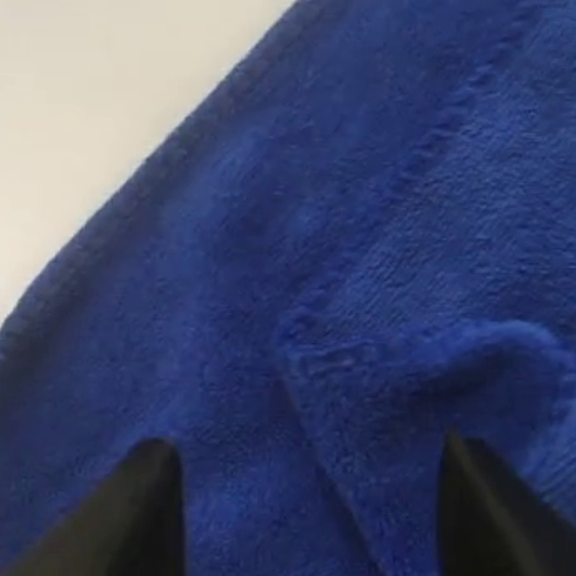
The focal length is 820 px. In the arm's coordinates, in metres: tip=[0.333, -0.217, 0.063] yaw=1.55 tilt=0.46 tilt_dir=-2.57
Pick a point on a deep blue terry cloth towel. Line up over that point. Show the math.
Deep blue terry cloth towel: at (505, 198)
Spot straight below the gripper: (365, 442)
Offset right in the picture ≈ 0.027 m
Offset up in the picture ≈ 0.049 m
Picture right, in the arm's axes = (cos(yaw), sin(yaw)) = (cos(1.55), sin(1.55)) = (0.021, 1.000)
Picture up, in the arm's axes = (-sin(yaw), cos(yaw)) = (-1.000, 0.021)
Move = offset right · picture right + offset up · picture up = 0.027 · (0.021, 1.000) + 0.049 · (-1.000, 0.021) = (-0.048, 0.028) m
Target = tip + move = (0.333, -0.217) + (-0.048, 0.028) = (0.285, -0.189) m
Distance to move = √((-0.048)² + 0.028²) = 0.056 m
Lined up already (within 0.02 m)? 0.056 ≥ 0.02, so no
